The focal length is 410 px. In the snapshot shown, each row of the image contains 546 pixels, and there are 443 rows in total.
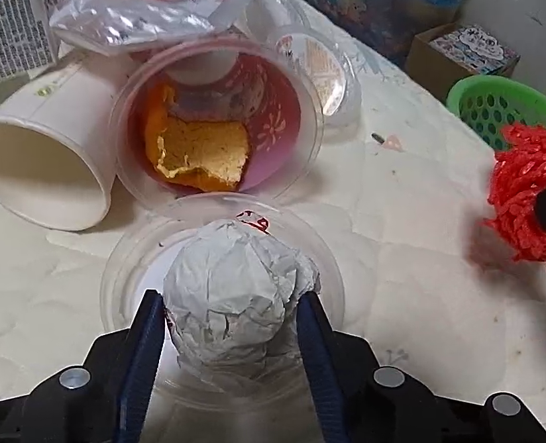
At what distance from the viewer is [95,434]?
2.50 inches

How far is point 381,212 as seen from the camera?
0.698 ft

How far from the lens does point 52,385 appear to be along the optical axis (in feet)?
0.234

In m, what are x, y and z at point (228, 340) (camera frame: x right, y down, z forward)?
(-0.011, 0.032, 0.106)

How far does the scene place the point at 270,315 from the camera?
112mm

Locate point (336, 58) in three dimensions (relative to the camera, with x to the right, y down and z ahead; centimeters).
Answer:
(4.2, -10.2, 24.1)

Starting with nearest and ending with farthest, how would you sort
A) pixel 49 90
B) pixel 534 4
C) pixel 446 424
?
pixel 446 424
pixel 49 90
pixel 534 4

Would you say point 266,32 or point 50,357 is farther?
point 266,32

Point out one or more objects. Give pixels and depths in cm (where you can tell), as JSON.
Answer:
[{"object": "crumpled paper ball", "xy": [236, 299], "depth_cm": 10.9}, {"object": "clear lid", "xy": [123, 273]}]

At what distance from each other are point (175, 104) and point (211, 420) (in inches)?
5.42

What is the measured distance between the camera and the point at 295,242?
0.192m

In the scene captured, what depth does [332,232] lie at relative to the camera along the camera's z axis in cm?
19.9

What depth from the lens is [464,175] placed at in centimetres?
24.3

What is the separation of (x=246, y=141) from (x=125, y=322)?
10.8cm

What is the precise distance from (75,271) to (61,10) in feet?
0.379

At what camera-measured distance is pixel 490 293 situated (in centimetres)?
19.1

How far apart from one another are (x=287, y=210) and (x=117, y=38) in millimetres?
114

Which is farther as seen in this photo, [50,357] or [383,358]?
[383,358]
